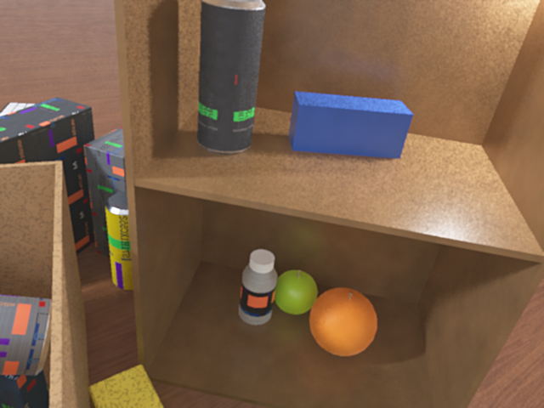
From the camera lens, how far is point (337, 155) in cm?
44.6

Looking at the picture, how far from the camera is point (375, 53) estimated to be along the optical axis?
48.2 centimetres

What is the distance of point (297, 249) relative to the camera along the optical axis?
63.5cm

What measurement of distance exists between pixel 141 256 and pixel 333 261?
306mm

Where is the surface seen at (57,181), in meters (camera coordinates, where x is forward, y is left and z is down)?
(0.424, 0.205, -0.022)

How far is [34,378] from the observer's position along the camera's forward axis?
42.2 cm

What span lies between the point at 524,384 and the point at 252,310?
1.167 feet

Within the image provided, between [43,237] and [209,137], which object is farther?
[43,237]

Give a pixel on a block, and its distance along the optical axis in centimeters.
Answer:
[348, 125], 43.3 centimeters

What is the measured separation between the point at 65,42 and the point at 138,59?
4.982 feet

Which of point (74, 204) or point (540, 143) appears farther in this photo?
point (74, 204)

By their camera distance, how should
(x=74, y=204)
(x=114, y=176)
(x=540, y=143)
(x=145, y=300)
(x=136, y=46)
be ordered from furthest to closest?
(x=74, y=204) → (x=114, y=176) → (x=145, y=300) → (x=540, y=143) → (x=136, y=46)

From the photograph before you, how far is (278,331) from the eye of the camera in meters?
0.577

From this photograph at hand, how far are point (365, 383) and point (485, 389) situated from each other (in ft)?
0.508

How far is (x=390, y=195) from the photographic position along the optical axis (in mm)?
389

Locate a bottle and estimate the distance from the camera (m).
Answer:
(257, 288), 0.547 m

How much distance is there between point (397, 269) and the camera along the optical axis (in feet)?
2.049

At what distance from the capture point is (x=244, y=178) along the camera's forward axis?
1.261 feet

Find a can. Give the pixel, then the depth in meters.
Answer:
[229, 73], 0.374 meters

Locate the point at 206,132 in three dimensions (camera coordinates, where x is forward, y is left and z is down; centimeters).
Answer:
(40.8, 6.0, -6.6)
